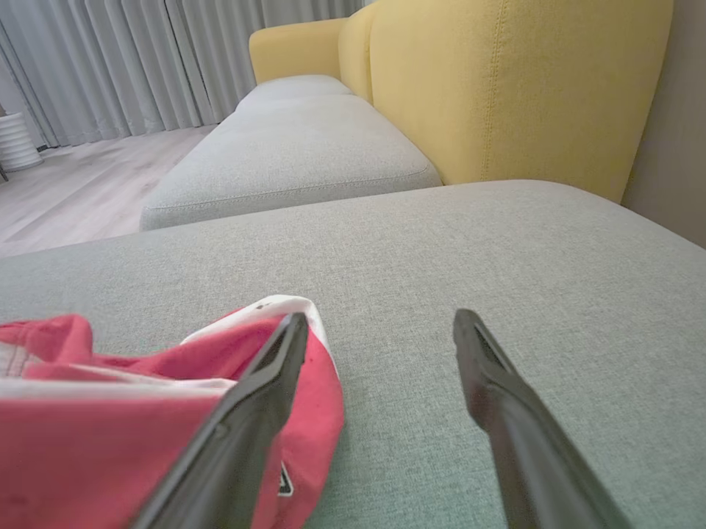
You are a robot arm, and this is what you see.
> Estimate depth: the spot at pixel (109,330). [centimeters] A rough figure will do. Spell it out.
Twenty-six centimetres
> Report the point-to-point distance between the spot at pixel (613,156) and the spot at pixel (109,330). [centimeters] A rough figure will do. Spell it out.
Seventy-four centimetres
> ok so the spot at pixel (268,151) and the spot at pixel (337,405), which one is further away from the camera in this shot
The spot at pixel (268,151)
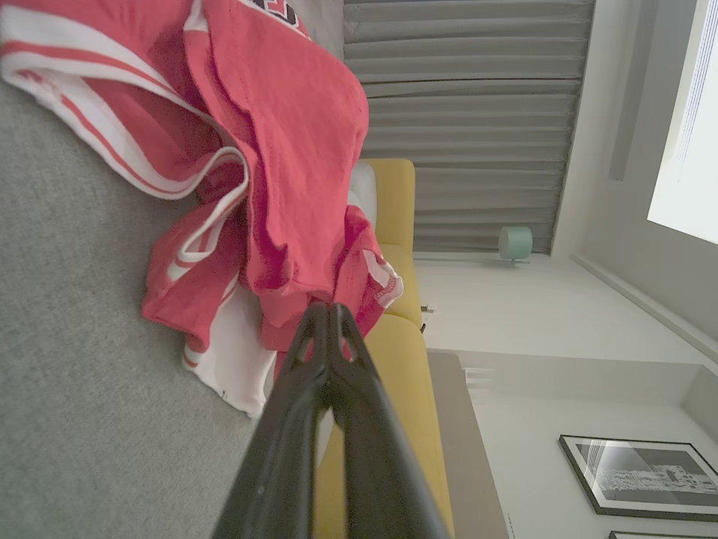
> Estimate depth: the spot at pixel (440,116). [centimeters] A rough figure will do. Spell it out.
Three hundred forty-six centimetres
> Report the point-to-point distance between the spot at pixel (624,315) and the spot at pixel (494,104). [centimeters] A rough figure will do. Spell it out.
Two hundred five centimetres
> ok so the spot at pixel (336,40) and the spot at pixel (449,219), which one is further away from the camera in this shot
The spot at pixel (449,219)
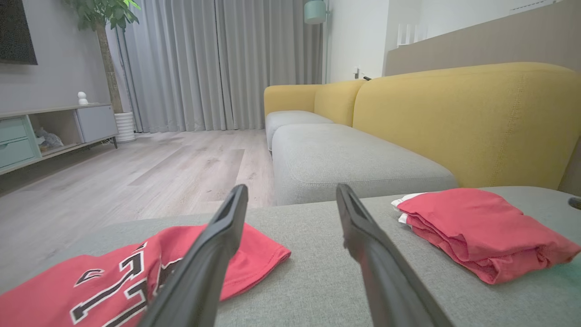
> Estimate depth: the spot at pixel (474,297). [centimeters] A rough figure will do. Spell it out.
Twenty-two centimetres
> Report the point-to-point distance between the spot at pixel (361,103) and the spot at pixel (297,68). [centimeters] A rough figure will do. Spell it out.
Two hundred thirty-one centimetres
> ok so the spot at pixel (259,197) and the spot at pixel (361,103), which one is further away from the camera in this shot
The spot at pixel (361,103)
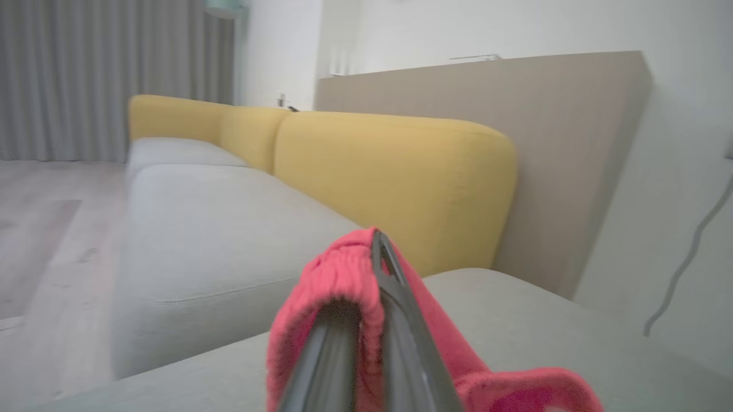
> Estimate depth: the spot at pixel (674,56). [centimeters] A rough figure will do. Spell it out.
Seventy-one centimetres
> Report the point-to-point distance between the spot at pixel (674,56) and the spot at pixel (127,40). [centimeters] A rough figure will do. Spell it out.
Three hundred seventy centimetres
> ok so the spot at pixel (245,397) and the spot at pixel (156,308), which one is further away from the camera in this shot
The spot at pixel (156,308)
